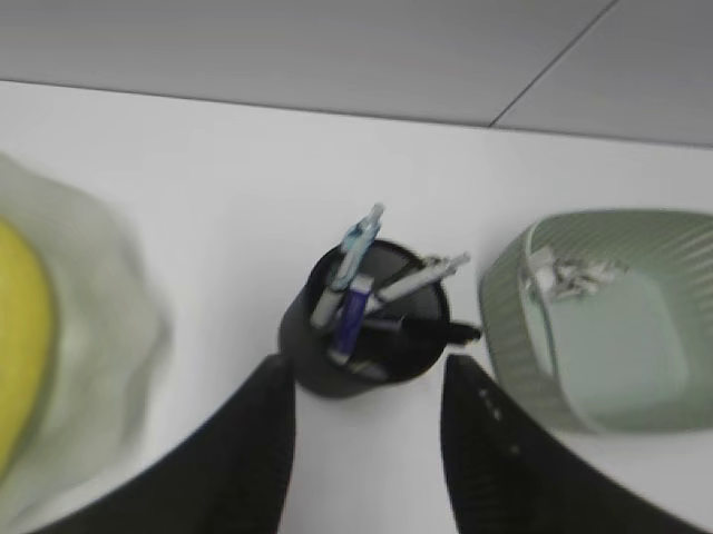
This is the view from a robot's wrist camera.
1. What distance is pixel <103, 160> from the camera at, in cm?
37.6 centimeters.
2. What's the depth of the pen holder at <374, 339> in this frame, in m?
0.318 meters.
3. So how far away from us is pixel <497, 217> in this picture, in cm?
46.1 centimeters.
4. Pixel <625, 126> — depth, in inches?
20.5 inches.
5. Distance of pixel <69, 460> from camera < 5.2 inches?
No.
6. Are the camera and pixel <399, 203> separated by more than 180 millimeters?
Yes.
